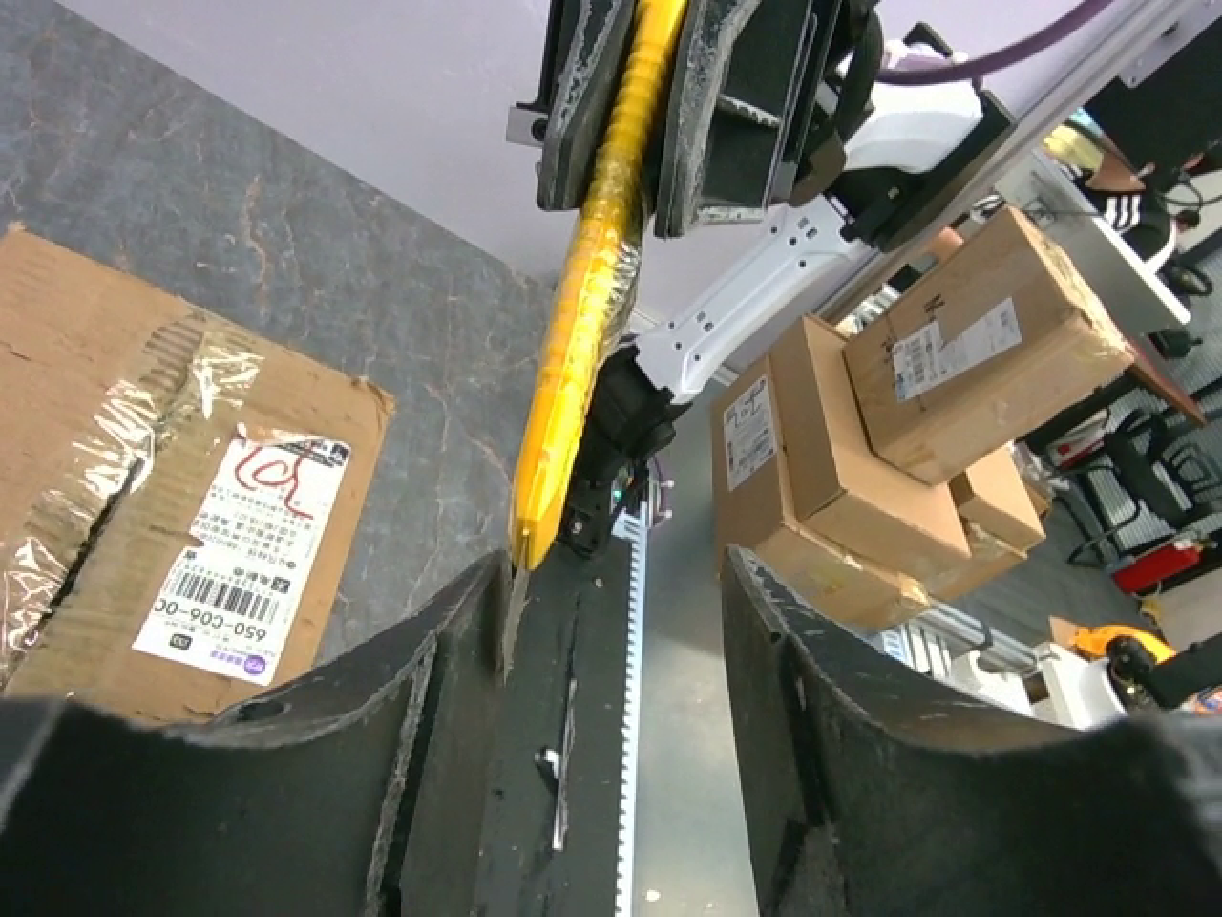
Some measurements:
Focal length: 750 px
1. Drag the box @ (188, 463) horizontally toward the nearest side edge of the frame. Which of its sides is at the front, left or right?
Left.
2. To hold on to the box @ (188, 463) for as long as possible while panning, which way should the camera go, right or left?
Left.
